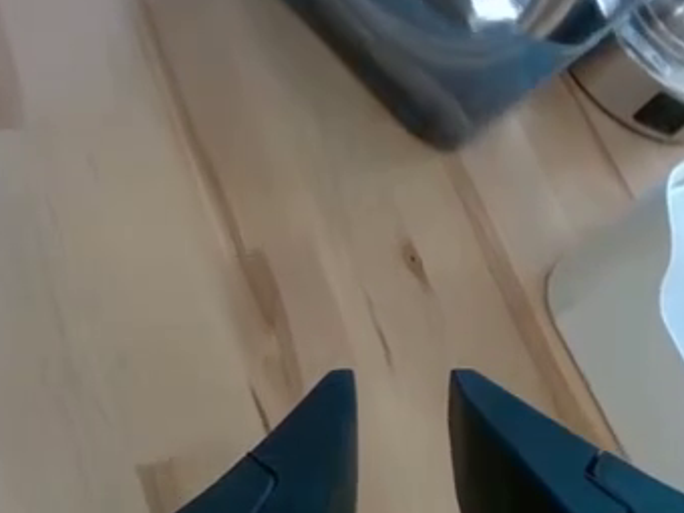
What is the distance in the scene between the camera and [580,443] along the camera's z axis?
0.257ft

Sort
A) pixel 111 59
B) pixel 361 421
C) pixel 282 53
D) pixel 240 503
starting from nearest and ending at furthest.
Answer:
pixel 240 503
pixel 361 421
pixel 111 59
pixel 282 53

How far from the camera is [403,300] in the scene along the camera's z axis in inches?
10.44

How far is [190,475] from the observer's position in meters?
0.21

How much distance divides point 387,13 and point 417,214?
84 mm

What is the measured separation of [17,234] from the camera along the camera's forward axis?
22.1cm

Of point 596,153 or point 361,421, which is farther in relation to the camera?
point 596,153

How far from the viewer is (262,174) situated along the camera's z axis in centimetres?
26.6

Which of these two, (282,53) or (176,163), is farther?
(282,53)

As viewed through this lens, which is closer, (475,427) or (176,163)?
(475,427)

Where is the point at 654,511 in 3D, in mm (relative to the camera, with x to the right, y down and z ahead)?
(31, 25, 62)

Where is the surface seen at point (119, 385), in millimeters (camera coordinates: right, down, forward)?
(-72, 42, 213)

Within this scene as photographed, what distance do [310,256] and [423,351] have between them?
0.191 feet

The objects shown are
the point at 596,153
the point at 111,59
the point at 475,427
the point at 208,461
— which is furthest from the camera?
the point at 596,153

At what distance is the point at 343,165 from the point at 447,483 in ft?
0.45

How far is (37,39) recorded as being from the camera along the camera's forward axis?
0.836 feet

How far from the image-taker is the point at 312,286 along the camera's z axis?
0.831 ft

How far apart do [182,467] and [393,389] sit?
8.3 cm

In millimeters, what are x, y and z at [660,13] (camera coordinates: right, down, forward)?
(166, -127, 344)

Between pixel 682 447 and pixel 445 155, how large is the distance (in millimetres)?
158

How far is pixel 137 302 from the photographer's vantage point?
0.23 metres

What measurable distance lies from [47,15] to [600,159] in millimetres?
267

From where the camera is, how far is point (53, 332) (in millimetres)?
212
